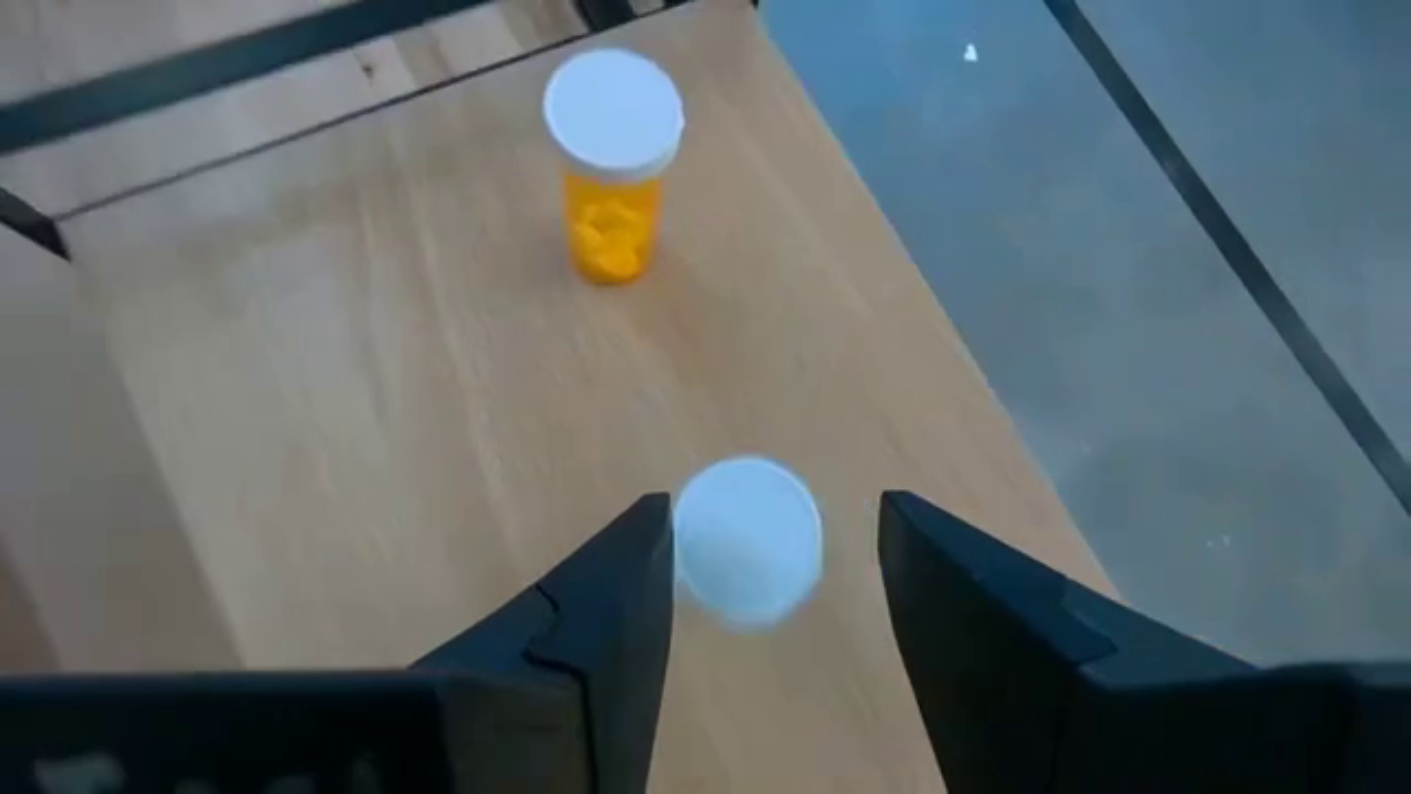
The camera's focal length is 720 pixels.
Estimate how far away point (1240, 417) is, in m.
1.400
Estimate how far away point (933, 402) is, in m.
0.198
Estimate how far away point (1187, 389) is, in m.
1.398
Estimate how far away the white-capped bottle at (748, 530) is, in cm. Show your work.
True size ≈ 2.7 cm
Edge pixels: (745, 457), (753, 626)
Size in the image = √((753 - 745)² + (626 - 457)²) = 169 px
Depth = focal length · true size / size in the image = 720 · 2.7 / 169 = 11.5 cm
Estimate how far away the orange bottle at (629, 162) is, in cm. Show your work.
True size ≈ 2.1 cm
Edge pixels: (566, 174), (672, 154)
Size in the image = √((672 - 566)² + (174 - 154)²) = 108 px
Depth = focal length · true size / size in the image = 720 · 2.1 / 108 = 14.0 cm
